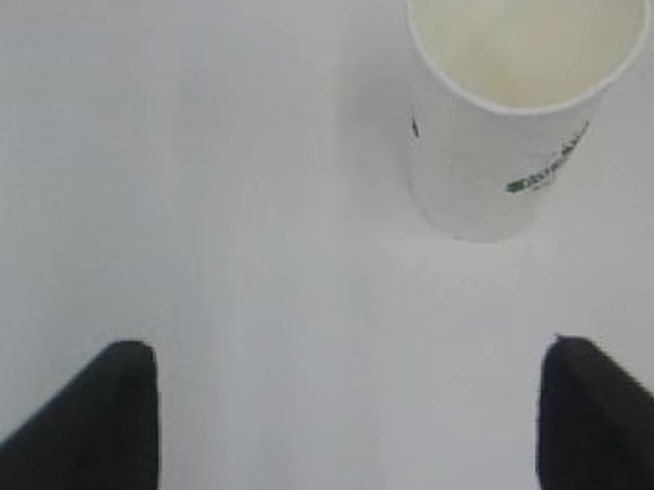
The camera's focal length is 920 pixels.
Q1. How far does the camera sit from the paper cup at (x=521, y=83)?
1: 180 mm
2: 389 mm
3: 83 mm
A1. 2

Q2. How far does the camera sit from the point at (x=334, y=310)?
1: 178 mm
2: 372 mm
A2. 2

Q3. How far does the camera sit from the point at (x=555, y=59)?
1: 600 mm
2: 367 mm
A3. 2

